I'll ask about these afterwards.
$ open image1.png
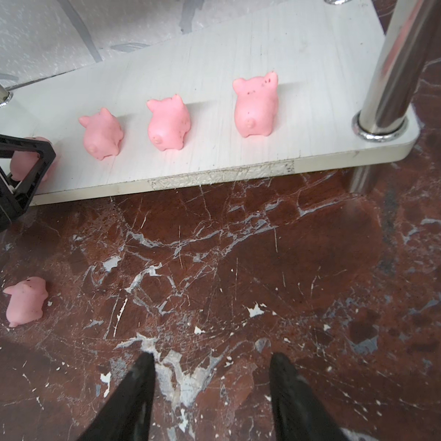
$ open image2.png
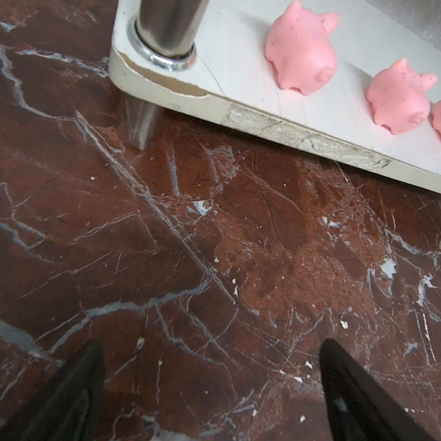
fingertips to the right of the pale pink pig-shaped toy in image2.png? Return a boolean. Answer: False
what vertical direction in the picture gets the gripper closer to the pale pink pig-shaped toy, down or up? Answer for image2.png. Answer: up
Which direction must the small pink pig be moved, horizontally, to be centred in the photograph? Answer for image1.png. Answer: right
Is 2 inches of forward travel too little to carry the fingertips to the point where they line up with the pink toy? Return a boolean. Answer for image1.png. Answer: True
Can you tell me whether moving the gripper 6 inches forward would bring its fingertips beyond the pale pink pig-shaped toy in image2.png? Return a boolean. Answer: True
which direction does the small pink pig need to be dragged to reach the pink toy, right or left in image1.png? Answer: right
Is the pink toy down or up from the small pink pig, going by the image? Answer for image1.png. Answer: up
